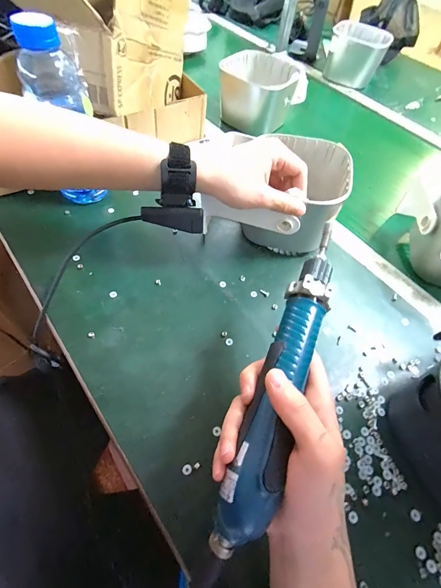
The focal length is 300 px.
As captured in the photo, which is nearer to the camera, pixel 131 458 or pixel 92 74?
pixel 131 458

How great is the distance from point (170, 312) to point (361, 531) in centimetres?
28.7

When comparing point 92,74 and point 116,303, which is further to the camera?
point 92,74

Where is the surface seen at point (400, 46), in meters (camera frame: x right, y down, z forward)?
(0.545, -0.748, 0.864)

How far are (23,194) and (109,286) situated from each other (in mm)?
220

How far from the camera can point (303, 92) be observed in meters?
0.709

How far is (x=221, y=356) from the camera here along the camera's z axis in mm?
344

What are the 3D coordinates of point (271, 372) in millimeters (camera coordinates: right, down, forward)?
(36, 55, 209)

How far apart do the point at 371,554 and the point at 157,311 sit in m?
0.313

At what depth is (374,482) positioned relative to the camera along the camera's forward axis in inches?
11.46

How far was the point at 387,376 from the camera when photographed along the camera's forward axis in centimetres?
35.1

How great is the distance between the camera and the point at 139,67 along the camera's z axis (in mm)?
453

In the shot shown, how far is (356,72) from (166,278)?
0.819 meters

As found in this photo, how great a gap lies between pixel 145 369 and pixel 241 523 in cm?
17.5

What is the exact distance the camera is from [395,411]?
0.324m

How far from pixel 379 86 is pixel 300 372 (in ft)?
3.135

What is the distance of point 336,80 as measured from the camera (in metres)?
0.802

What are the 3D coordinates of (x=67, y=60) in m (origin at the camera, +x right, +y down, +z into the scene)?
(-0.168, -0.257, 0.322)

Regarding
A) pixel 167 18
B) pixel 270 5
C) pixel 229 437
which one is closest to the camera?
pixel 229 437

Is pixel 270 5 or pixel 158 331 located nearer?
pixel 158 331

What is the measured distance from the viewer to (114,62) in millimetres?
404

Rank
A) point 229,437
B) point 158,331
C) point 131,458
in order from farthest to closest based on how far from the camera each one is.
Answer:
point 158,331
point 131,458
point 229,437

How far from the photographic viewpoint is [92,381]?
0.316 m
